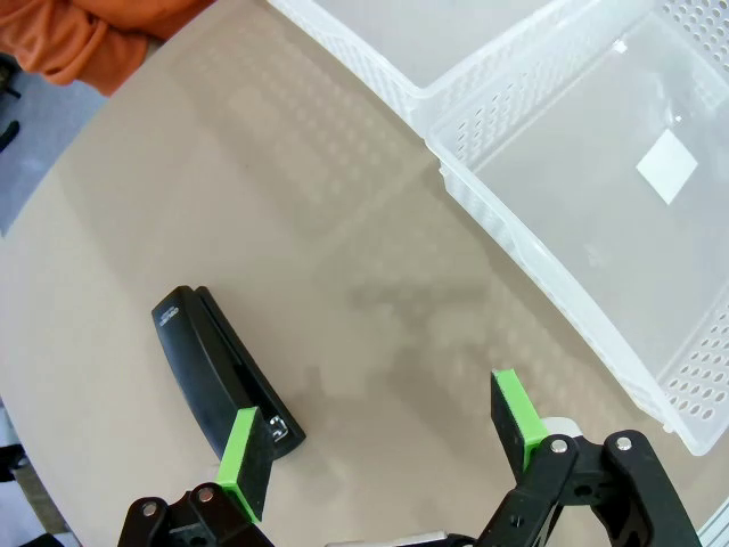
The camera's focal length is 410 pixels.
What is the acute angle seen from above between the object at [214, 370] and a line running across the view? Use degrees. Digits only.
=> 54
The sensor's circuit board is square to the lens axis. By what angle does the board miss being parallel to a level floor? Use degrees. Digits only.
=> 11
